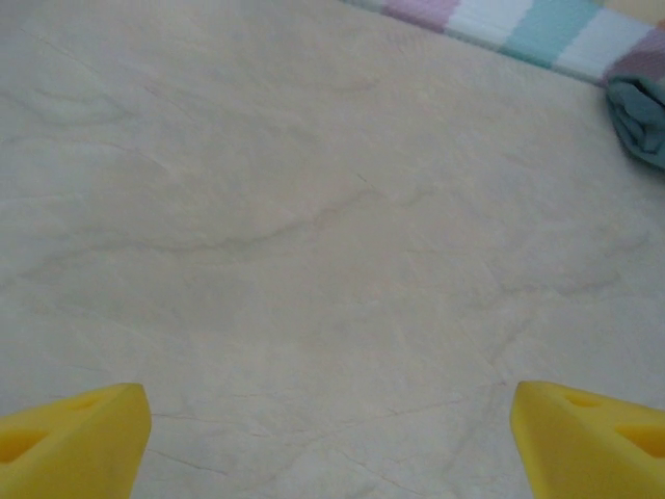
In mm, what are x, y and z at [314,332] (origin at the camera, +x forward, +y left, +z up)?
(279, 8, -55)

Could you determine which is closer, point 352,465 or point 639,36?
point 352,465

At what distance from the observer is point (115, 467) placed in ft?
0.264

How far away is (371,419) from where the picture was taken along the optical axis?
26.4 cm

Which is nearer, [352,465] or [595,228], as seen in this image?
[352,465]

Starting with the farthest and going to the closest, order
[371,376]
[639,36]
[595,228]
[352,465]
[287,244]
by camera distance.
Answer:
[639,36], [595,228], [287,244], [371,376], [352,465]

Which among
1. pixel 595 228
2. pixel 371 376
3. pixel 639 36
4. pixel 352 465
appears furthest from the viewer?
pixel 639 36

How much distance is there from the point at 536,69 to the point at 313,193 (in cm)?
41.0

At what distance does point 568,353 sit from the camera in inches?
13.36

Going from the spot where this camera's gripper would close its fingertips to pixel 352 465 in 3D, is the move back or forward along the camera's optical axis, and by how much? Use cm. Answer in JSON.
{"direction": "forward", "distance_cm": 15.5}

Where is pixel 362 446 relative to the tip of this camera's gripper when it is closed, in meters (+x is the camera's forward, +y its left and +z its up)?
(0.162, -0.022, -0.088)

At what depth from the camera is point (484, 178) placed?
407 mm

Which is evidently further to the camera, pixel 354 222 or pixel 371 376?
pixel 354 222

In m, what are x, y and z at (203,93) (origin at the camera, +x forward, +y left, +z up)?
(0.345, 0.105, 0.134)

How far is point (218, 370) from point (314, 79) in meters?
0.286

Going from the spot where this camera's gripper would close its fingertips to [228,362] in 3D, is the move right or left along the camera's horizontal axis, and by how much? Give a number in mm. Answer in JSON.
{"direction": "left", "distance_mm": 62}

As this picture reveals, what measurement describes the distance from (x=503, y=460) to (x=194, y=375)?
216 millimetres

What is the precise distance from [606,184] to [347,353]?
15.45 inches

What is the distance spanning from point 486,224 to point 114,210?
0.311 meters

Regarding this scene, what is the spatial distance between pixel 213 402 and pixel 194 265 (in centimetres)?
9.0

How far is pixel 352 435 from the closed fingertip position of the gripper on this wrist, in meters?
0.183

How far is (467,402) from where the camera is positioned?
290 mm

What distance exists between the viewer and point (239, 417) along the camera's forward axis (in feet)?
0.791

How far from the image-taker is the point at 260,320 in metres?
0.271

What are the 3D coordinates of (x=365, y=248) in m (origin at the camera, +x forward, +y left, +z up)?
(0.324, -0.031, 0.002)

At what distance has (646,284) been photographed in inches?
16.21

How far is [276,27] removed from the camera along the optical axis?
41.5 centimetres
